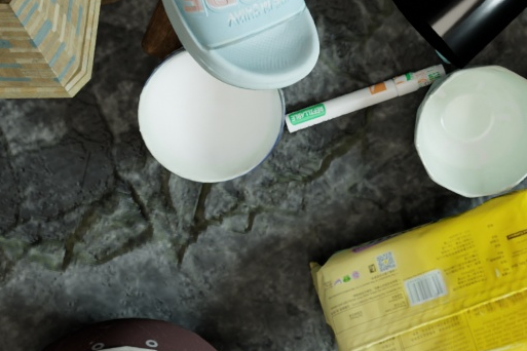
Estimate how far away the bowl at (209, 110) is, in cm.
78.7
